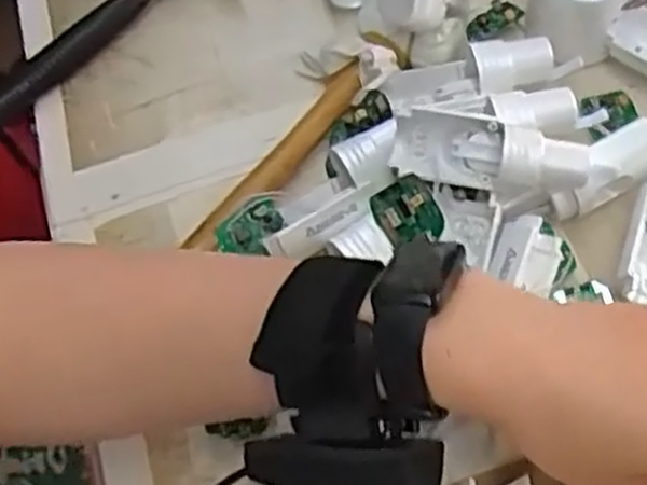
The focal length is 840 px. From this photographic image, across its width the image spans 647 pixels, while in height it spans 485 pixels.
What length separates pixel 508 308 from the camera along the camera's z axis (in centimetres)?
29.4

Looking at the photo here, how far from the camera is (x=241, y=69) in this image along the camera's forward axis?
1.607 feet

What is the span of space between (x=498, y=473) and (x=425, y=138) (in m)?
0.154

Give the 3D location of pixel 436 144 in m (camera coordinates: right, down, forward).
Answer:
(0.054, -0.047, 0.399)

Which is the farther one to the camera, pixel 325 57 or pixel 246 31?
pixel 246 31

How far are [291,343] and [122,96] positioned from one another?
9.98 inches

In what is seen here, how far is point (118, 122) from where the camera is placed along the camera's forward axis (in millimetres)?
479

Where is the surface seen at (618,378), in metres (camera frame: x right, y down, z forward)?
(0.098, 0.045, 0.275)

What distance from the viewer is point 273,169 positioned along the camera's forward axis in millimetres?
435

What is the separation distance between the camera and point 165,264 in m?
0.326

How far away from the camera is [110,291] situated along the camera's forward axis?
1.071 ft

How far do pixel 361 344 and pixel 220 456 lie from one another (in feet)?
0.421

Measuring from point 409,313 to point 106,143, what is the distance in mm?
249

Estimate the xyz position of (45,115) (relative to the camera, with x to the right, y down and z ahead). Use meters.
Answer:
(-0.152, -0.073, 0.492)

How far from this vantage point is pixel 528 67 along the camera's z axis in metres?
0.431

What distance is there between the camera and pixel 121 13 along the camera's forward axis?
512mm

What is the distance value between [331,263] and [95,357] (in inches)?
3.54

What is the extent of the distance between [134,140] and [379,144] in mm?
143

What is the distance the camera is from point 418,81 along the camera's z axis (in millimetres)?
447
